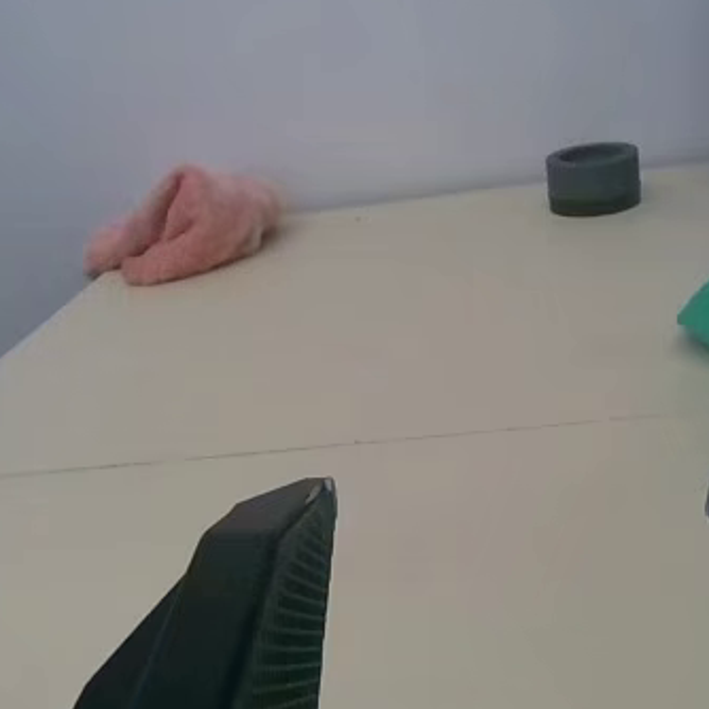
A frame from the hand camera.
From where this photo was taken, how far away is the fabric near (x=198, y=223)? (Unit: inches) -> 23
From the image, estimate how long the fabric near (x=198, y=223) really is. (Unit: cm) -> 15
